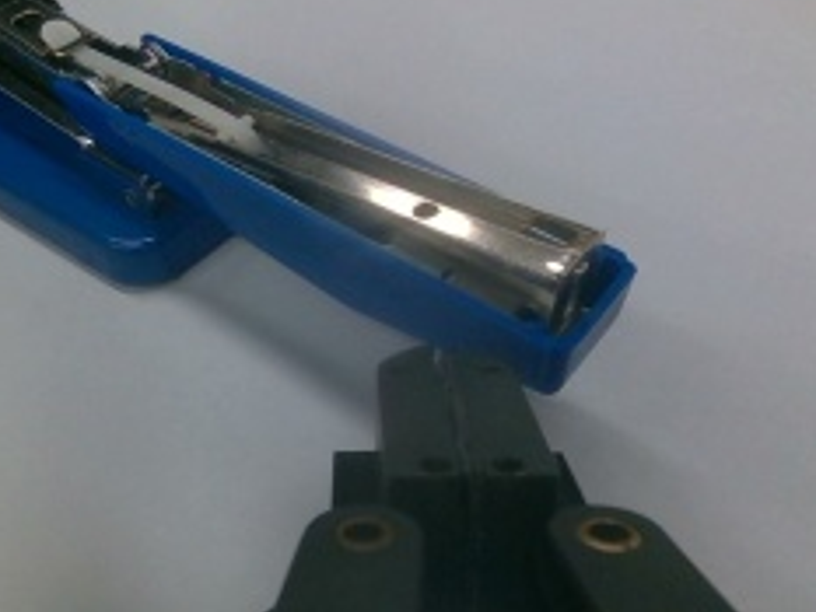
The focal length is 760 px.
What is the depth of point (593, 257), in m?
0.11
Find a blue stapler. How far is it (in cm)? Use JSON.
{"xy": [141, 155], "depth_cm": 14.7}
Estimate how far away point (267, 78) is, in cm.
20.8
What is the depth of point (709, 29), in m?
0.23
